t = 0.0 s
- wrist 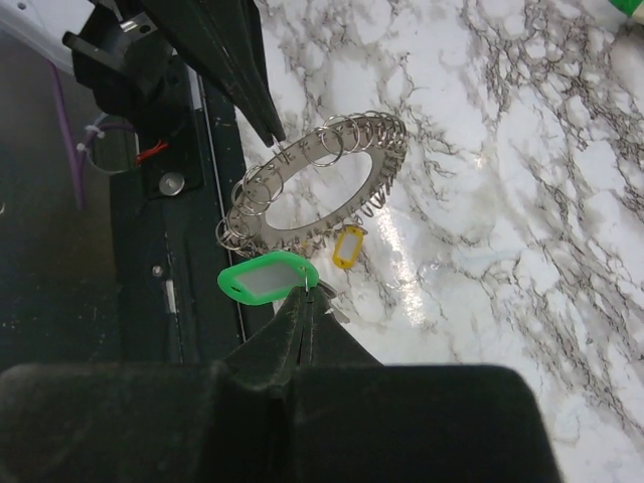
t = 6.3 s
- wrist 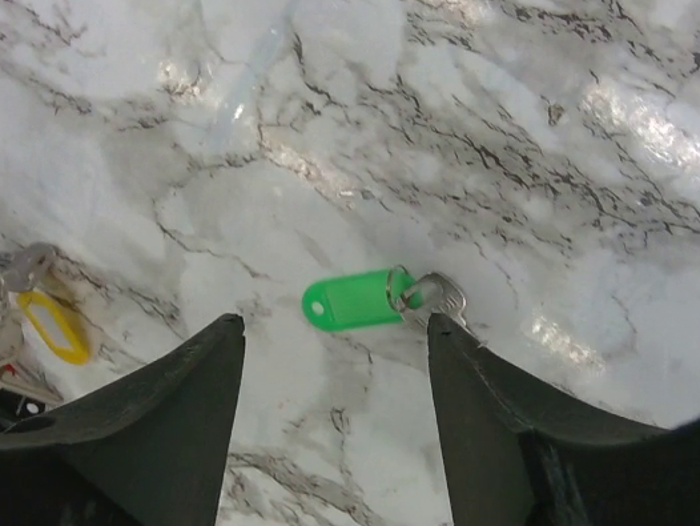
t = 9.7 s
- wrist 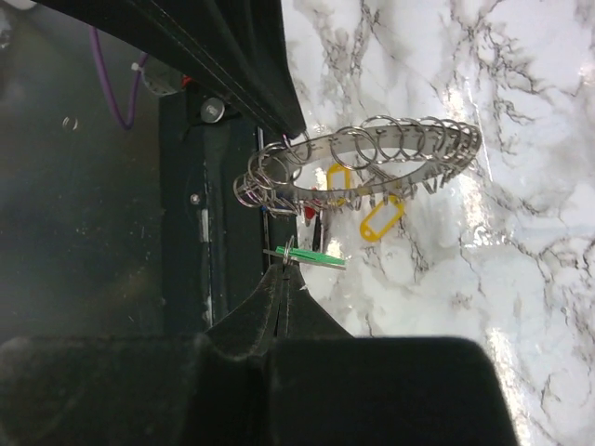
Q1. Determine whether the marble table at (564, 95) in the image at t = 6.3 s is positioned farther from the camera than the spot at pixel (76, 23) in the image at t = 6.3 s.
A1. No

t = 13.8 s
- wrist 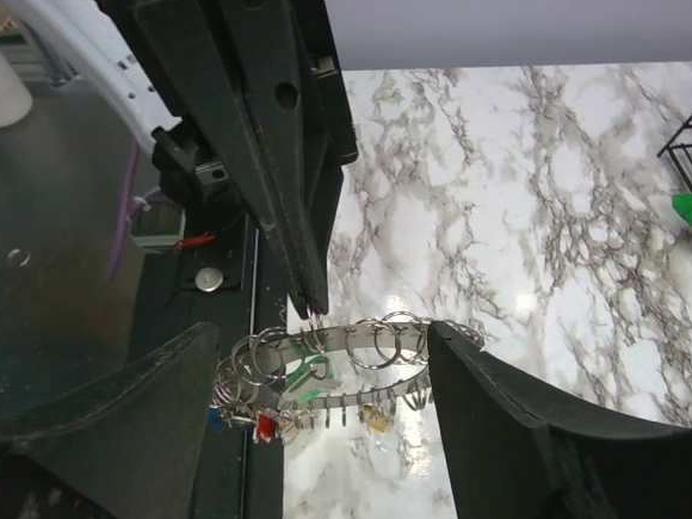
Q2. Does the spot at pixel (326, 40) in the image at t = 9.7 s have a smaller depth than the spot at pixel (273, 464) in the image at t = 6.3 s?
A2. No

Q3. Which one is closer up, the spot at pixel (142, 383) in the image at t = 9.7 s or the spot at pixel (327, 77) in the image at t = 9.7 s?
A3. The spot at pixel (142, 383) in the image at t = 9.7 s

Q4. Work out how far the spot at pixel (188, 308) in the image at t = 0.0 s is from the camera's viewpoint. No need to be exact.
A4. 41 cm

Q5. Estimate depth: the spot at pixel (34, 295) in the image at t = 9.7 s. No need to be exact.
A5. 47 cm

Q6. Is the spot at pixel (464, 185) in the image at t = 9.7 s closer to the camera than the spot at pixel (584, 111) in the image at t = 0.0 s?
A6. Yes

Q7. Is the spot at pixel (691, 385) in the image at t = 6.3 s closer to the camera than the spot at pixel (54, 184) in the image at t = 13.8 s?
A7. Yes

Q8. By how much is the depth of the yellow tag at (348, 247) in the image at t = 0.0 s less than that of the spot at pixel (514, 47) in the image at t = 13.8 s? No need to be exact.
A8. 31 cm

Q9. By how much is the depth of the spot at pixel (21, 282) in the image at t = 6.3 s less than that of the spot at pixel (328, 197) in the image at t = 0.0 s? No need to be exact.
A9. 18 cm

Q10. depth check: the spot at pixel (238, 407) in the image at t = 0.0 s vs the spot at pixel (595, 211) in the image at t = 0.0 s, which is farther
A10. The spot at pixel (595, 211) in the image at t = 0.0 s

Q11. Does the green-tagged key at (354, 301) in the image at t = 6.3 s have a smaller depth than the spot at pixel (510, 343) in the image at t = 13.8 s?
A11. Yes

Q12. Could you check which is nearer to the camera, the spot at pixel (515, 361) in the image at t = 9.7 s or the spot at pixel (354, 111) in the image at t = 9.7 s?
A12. The spot at pixel (515, 361) in the image at t = 9.7 s

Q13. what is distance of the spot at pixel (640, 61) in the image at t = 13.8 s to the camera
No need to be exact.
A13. 73 cm

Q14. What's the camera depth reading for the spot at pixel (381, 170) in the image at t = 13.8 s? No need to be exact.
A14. 59 cm

